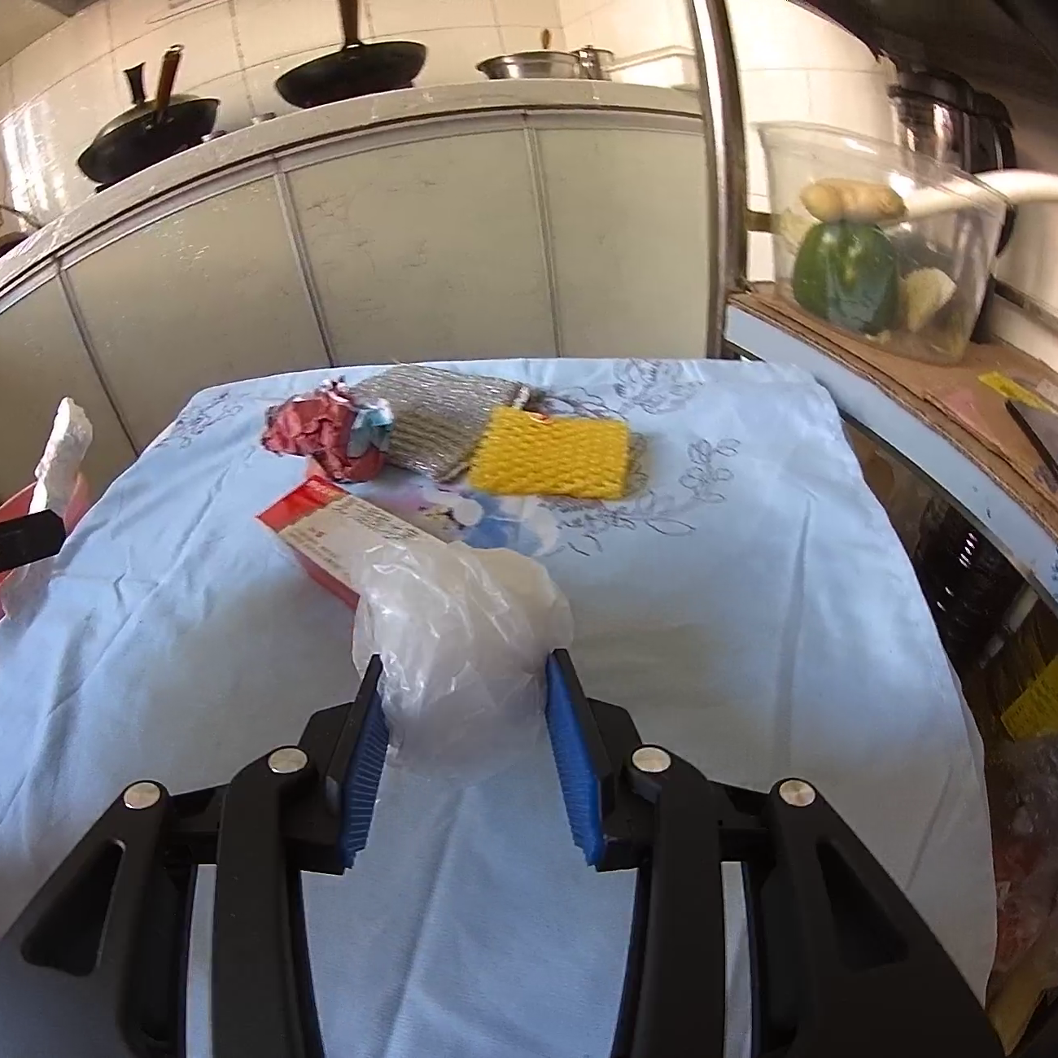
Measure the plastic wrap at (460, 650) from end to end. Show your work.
Real size ≈ 5.6 cm
Endpoints: (449, 775), (470, 548)
Apparent size = √((470 - 449)² + (775 - 548)²) = 228 px
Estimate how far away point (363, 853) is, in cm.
13.0
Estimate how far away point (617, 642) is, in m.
0.177
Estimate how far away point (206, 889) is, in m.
0.120
